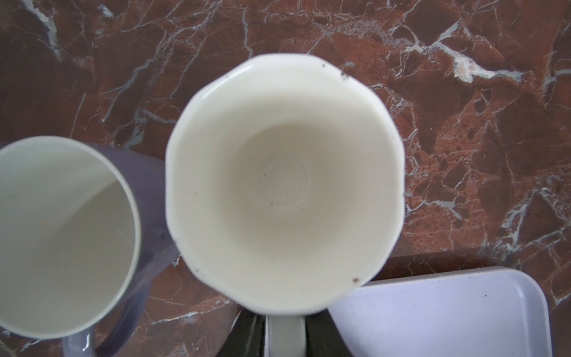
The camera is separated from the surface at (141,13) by 18.0 cm.
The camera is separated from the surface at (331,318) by 6.9 cm.
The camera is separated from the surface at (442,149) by 18.3 cm.
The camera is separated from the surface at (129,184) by 9.4 cm.
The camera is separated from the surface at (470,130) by 18.3 cm.
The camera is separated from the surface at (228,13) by 18.1 cm.
